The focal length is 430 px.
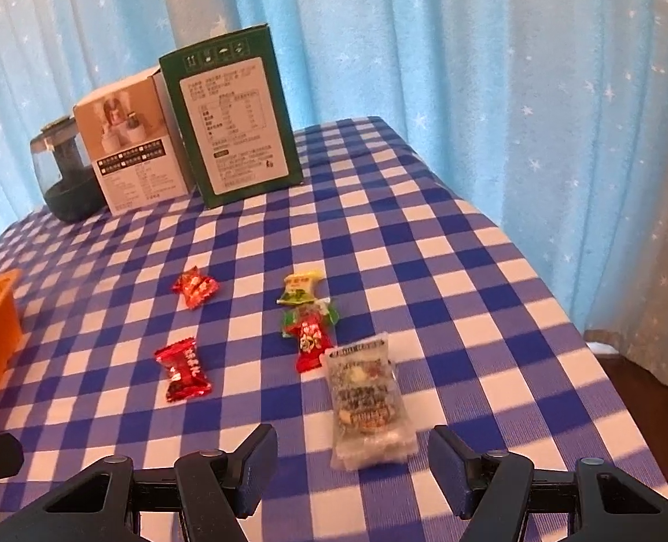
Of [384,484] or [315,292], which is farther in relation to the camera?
[315,292]

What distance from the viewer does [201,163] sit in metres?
0.49

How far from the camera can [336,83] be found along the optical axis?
728 millimetres

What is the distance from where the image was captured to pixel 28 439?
27.4 cm

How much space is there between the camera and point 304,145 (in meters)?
0.66

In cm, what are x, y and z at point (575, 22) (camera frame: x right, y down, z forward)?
(40.3, -45.1, 57.6)

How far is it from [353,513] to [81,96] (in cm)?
97.5

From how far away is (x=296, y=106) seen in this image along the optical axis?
30.88 inches

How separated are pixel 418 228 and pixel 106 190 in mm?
464

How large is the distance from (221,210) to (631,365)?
1.22 meters

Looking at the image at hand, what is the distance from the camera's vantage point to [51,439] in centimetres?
27.2

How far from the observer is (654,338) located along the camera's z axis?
967 mm

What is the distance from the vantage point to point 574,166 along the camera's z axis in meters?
0.73

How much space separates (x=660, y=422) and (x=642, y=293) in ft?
1.23

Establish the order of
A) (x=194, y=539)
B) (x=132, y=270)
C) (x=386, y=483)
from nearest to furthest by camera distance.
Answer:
1. (x=194, y=539)
2. (x=386, y=483)
3. (x=132, y=270)

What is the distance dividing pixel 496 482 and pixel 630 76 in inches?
34.47

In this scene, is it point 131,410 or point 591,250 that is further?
point 591,250

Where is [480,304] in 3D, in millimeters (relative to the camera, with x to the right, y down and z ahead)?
(109, 23, 311)

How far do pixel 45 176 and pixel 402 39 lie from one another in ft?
2.15

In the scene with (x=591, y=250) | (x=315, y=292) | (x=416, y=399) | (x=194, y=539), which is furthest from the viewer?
(x=591, y=250)

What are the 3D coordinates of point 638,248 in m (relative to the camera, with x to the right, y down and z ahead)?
(0.744, -0.082, 0.877)

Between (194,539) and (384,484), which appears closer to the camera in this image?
(194,539)

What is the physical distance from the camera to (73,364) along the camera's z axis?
13.37 inches
